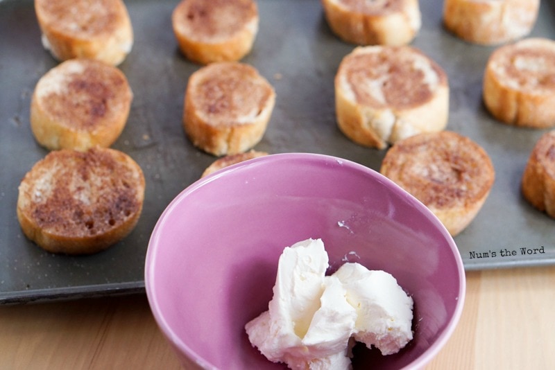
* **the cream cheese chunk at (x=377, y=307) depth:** 37.4 cm
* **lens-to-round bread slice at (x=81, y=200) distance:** 48.5 cm
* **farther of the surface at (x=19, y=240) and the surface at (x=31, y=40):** the surface at (x=31, y=40)
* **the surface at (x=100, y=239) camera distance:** 47.0 cm
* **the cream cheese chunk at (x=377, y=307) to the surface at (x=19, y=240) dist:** 19.7 cm
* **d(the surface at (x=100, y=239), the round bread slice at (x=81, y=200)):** 2.7 cm
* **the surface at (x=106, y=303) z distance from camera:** 47.0 cm
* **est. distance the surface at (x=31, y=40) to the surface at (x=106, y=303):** 20.7 cm
